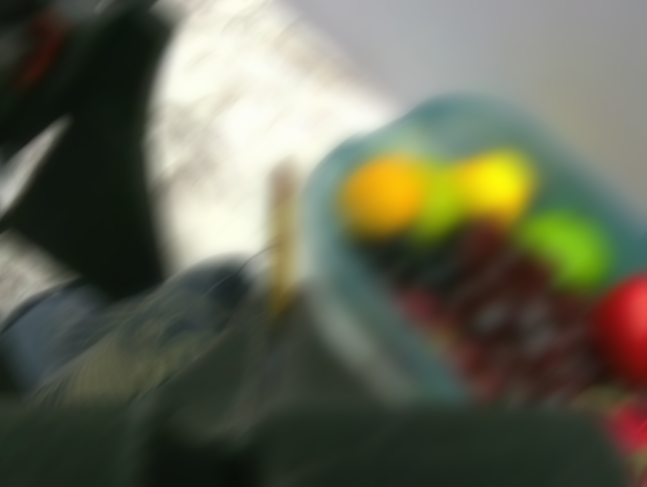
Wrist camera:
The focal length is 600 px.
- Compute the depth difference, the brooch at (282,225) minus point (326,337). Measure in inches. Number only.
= 0.9
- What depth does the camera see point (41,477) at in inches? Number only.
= 1.3
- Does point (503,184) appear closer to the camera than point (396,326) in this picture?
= No.
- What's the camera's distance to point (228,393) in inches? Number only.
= 3.2
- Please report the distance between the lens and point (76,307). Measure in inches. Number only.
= 8.9
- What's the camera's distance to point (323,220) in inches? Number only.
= 15.5
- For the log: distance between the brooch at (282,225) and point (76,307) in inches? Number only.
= 5.2
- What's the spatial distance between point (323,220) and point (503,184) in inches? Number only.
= 7.0
